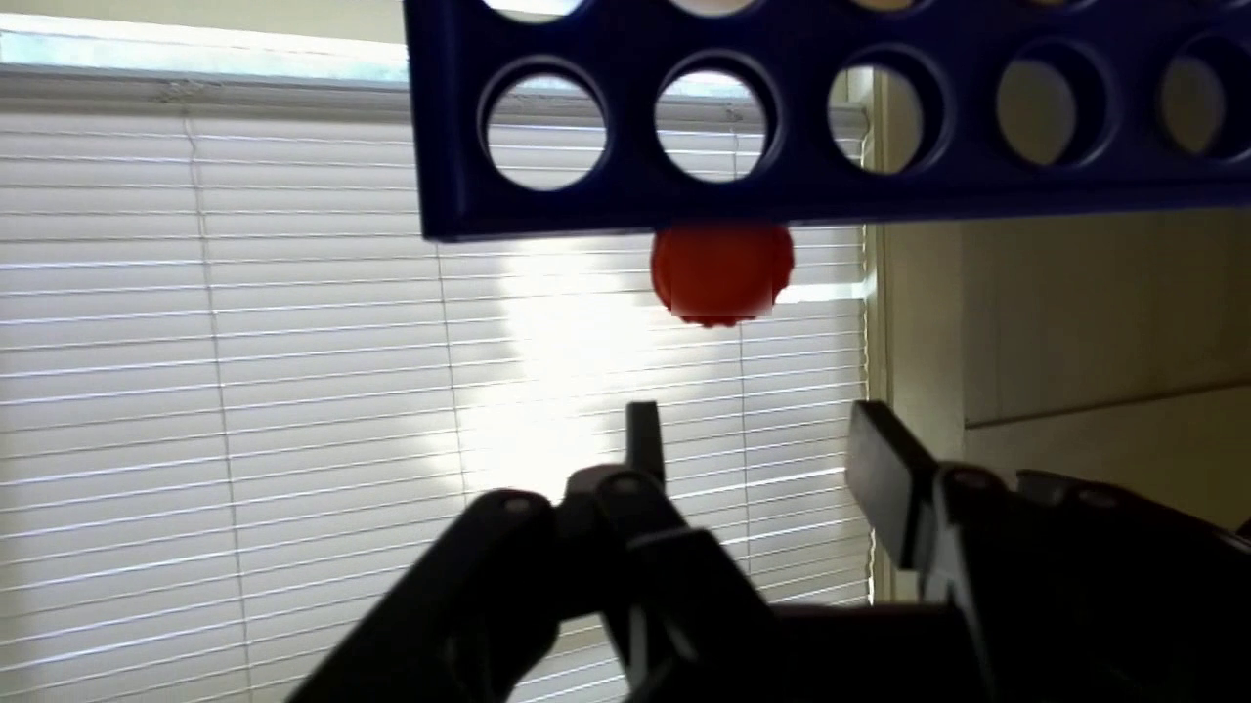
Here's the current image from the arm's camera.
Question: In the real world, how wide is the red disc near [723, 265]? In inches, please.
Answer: 1.2 inches

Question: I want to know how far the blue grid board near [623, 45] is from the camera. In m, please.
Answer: 0.138 meters from the camera.

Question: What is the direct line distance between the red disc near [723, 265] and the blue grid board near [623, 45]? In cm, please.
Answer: Estimated: 4.7 centimeters.

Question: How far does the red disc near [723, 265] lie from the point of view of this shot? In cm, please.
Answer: It's about 14.8 centimeters away.

